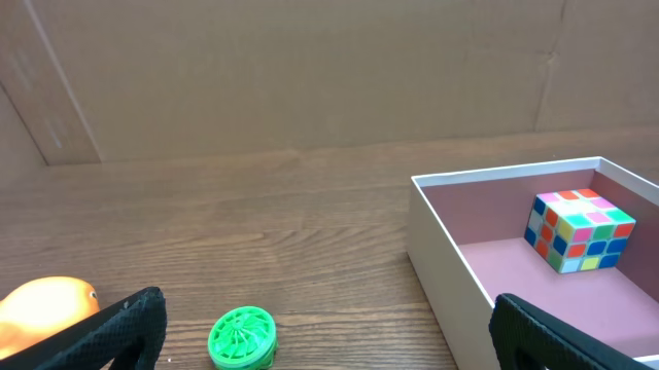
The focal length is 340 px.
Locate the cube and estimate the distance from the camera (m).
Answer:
(577,228), 0.285 m

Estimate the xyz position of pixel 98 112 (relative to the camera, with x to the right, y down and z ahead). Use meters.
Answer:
(-0.391, -0.124, 0.557)

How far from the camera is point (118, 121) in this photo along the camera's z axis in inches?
22.31

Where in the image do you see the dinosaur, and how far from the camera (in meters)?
(41,308), 0.257 meters

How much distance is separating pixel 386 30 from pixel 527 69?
24.8 centimetres

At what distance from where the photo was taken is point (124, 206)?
47.0 cm

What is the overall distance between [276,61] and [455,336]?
0.456 meters

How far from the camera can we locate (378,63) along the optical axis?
53.6cm

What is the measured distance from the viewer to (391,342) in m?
0.265

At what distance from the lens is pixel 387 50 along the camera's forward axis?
1.727ft

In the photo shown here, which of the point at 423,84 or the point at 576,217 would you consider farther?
the point at 423,84

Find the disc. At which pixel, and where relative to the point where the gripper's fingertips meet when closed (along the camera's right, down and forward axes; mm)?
[243,338], offset (-64, 79, 151)

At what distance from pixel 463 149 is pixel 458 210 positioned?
0.266m

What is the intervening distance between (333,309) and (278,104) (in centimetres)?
37.6

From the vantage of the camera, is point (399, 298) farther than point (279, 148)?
No

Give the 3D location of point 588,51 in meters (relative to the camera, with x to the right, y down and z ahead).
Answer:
(0.421, -0.220, 0.539)

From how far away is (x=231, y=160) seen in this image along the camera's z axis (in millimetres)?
578

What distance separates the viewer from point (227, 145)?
1.956 ft

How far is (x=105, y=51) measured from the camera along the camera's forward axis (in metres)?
0.510

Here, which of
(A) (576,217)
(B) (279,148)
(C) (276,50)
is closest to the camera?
(A) (576,217)
